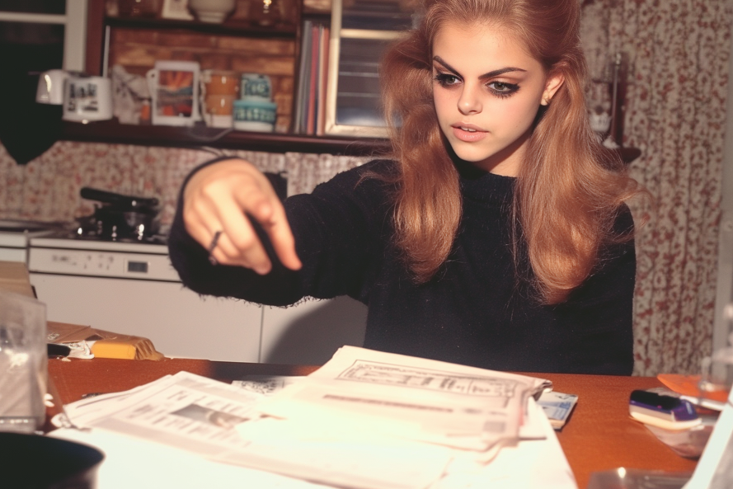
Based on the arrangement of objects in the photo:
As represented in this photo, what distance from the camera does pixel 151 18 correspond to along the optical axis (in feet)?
10.8

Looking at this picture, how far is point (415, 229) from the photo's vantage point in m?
1.47

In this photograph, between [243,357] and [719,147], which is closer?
[243,357]

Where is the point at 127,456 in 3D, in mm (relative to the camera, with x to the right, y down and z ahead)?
(-187, 166, 660)

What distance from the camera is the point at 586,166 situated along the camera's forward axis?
4.89ft

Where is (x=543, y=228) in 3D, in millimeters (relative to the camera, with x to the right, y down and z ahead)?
(309, -29, 1452)

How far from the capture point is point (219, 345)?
2.76m

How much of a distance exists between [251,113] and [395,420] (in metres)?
2.65

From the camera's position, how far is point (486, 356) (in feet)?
4.81

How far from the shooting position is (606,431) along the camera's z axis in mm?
831

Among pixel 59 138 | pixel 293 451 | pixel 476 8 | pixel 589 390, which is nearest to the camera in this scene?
pixel 293 451

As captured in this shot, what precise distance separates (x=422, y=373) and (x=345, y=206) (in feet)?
2.14

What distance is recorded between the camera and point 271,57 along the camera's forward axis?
3.40 meters

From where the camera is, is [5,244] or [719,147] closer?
[5,244]

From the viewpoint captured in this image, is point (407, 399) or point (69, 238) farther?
point (69, 238)

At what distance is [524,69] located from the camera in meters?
1.39

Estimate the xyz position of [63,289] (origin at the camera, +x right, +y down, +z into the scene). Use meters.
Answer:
(-0.99, 0.15, 2.78)

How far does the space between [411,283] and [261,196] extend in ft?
2.53

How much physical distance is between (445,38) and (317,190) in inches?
13.4

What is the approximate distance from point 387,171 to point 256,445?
92cm

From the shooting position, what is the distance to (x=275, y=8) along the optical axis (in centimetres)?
324

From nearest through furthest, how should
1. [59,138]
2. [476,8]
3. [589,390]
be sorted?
[589,390] < [476,8] < [59,138]

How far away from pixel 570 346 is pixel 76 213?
2.47m
